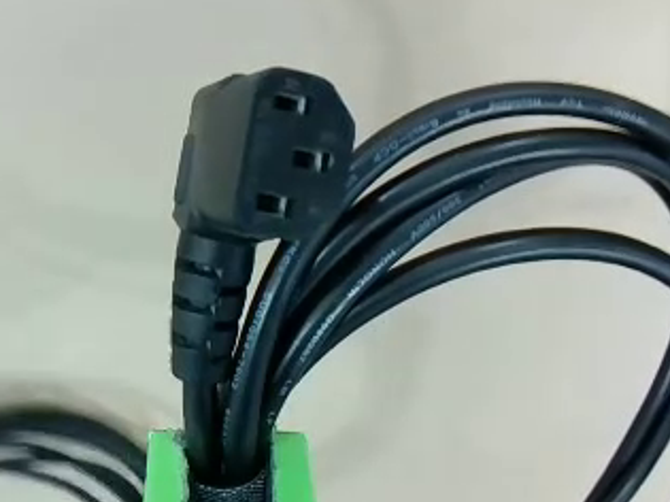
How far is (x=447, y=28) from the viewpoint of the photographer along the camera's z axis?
9.92 inches

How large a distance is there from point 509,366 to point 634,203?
0.081m

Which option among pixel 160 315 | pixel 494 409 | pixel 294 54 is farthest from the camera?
pixel 494 409

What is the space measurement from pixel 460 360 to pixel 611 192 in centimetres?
8.7

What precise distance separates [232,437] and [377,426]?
0.177 metres

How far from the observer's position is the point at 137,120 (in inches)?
9.96

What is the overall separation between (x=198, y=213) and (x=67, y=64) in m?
0.157

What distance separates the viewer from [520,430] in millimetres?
308

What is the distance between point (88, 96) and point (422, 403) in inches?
6.77

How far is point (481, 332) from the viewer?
29.1 centimetres

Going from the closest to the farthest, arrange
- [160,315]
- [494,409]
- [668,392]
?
[668,392]
[160,315]
[494,409]

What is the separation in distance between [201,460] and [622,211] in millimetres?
205

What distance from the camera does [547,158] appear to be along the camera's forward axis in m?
0.136

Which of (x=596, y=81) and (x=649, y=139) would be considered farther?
(x=596, y=81)

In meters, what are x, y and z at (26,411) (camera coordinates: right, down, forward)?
(-0.123, 0.065, 0.286)

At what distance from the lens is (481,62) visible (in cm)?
25.7

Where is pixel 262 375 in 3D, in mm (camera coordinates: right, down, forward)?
(-12, 21, 130)

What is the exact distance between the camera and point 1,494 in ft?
0.985

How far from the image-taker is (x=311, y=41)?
0.250 metres

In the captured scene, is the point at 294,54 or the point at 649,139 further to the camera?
the point at 294,54

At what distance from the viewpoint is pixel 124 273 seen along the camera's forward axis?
27.1 centimetres

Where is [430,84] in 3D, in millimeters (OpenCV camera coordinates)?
(34, -57, 258)

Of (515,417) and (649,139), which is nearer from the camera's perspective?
(649,139)
